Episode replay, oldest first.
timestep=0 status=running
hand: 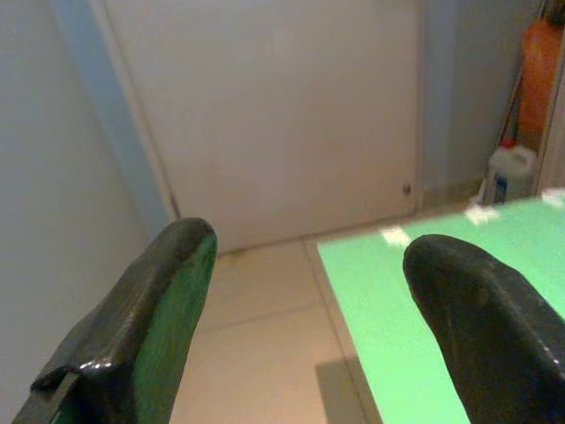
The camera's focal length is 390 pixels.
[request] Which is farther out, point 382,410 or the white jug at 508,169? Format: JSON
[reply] {"result": "white jug at 508,169"}
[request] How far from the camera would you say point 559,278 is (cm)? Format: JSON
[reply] {"result_cm": 44.0}
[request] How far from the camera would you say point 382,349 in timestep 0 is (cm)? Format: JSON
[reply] {"result_cm": 39.8}
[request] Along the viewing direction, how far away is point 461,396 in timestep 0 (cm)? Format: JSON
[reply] {"result_cm": 7.7}
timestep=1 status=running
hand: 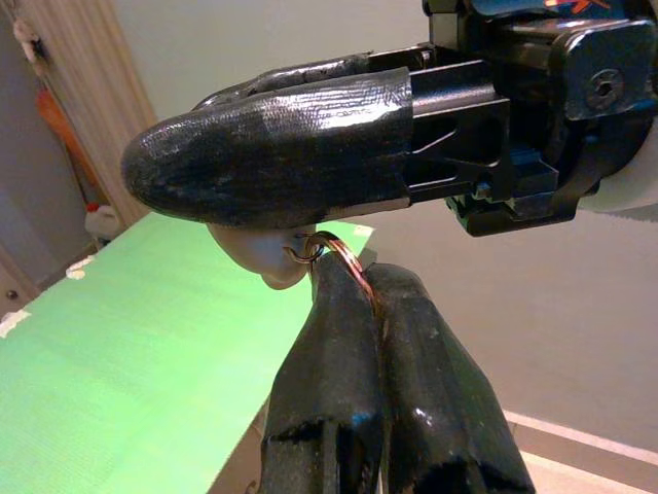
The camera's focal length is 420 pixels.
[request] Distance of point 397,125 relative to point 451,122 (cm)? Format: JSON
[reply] {"result_cm": 1.2}
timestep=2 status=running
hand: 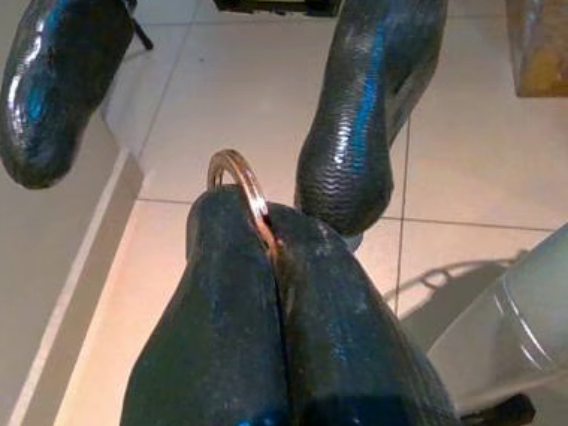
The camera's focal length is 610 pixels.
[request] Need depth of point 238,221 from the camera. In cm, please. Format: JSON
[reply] {"result_cm": 8.9}
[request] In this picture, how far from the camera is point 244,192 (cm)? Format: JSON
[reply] {"result_cm": 10.3}
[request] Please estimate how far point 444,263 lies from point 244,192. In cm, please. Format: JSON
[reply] {"result_cm": 98.1}
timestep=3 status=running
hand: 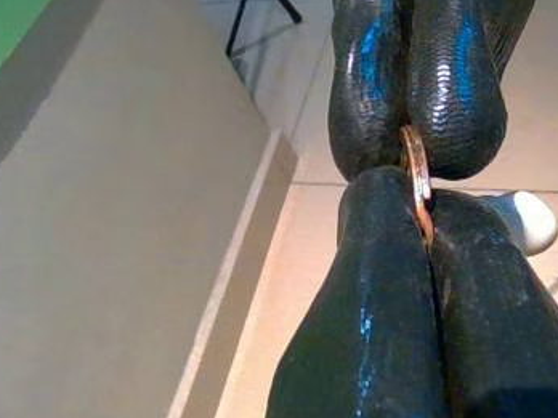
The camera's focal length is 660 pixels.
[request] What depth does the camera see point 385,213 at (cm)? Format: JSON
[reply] {"result_cm": 8.1}
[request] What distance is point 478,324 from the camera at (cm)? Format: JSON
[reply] {"result_cm": 6.3}
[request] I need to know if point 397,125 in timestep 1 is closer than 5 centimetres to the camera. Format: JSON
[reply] {"result": false}
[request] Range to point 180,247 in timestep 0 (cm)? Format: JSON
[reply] {"result_cm": 8.3}
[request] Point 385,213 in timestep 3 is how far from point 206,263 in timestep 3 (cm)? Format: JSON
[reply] {"result_cm": 95.6}
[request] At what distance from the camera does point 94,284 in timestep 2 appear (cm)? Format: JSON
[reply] {"result_cm": 106.3}
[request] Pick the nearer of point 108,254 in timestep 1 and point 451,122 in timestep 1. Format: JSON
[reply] {"result": "point 451,122 in timestep 1"}
